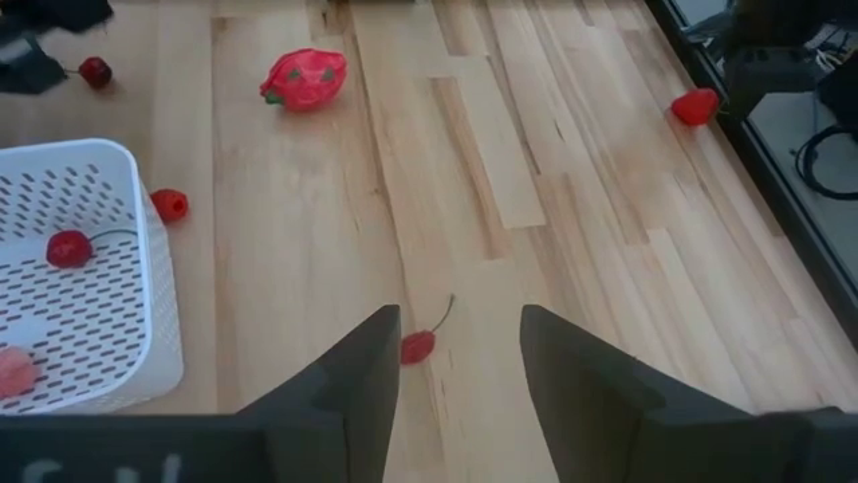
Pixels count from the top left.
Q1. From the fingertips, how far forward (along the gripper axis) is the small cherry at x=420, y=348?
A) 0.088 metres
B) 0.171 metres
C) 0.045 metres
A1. B) 0.171 metres

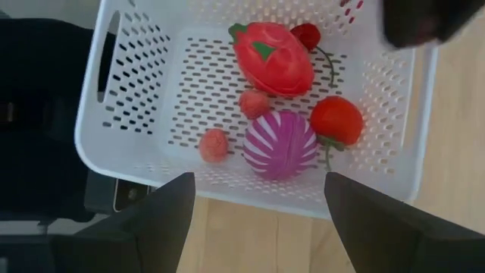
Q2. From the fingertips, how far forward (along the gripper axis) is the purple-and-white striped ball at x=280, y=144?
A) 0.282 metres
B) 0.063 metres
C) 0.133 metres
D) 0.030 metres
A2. B) 0.063 metres

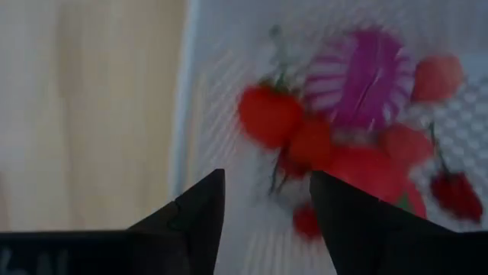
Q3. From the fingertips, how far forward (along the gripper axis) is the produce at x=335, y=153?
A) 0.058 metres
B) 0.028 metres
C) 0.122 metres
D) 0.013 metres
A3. B) 0.028 metres

